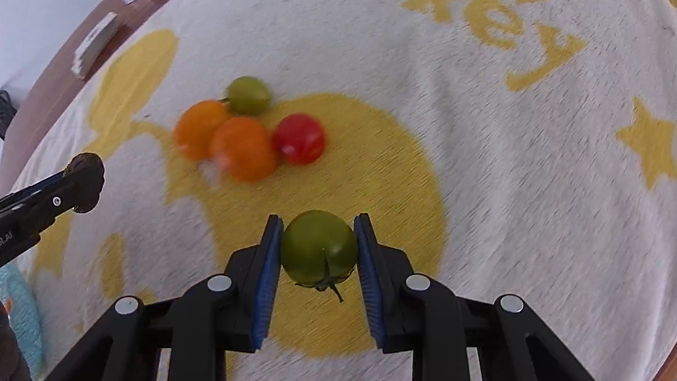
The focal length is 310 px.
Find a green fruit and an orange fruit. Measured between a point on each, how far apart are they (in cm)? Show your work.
Green fruit: pixel (320, 250), depth: about 10.4 cm
Orange fruit: pixel (240, 146), depth: about 16.3 cm
Difference in the image plane: about 5.5 cm
Depth difference = 16.3 - 10.4 = 5.9 cm
Distance = sqrt(difference in the image plane^2 + depth difference^2) = sqrt(5.5^2 + 5.9^2) = 8.1 cm
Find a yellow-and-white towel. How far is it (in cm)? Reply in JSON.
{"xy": [523, 114], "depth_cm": 14.8}
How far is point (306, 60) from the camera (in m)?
0.22
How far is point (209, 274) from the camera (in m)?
0.17
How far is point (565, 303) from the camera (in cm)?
9.9
